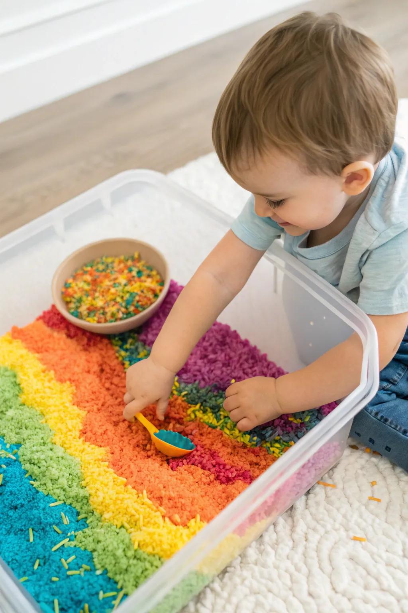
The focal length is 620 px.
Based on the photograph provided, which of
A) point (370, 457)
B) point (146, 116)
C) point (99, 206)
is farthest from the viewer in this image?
point (146, 116)

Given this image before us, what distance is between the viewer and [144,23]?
1.77m

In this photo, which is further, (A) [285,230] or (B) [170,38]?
(B) [170,38]

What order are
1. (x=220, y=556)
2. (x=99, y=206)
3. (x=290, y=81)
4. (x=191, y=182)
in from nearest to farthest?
(x=290, y=81)
(x=220, y=556)
(x=99, y=206)
(x=191, y=182)

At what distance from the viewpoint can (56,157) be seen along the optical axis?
1.51 metres

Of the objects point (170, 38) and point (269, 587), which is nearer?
point (269, 587)

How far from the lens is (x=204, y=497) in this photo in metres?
0.77

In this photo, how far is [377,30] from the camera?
6.21 feet

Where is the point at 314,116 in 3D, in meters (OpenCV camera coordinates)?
(0.11, -0.19, 0.60)

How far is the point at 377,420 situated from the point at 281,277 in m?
0.32

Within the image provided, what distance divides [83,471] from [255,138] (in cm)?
47

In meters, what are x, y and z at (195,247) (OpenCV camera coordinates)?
(-0.02, -0.11, 1.15)

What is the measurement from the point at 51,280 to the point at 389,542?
723mm

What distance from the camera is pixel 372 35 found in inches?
72.1

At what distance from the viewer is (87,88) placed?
1748 mm

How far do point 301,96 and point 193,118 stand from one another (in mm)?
1062

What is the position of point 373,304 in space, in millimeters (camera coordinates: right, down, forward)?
(215, -2, 780)

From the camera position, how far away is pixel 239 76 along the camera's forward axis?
64cm

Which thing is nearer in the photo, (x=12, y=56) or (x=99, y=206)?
(x=99, y=206)

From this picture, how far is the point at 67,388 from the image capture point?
93 cm

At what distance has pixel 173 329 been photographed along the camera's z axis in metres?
0.87

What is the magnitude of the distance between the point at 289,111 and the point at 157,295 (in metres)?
0.51

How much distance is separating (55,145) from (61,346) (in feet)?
2.43
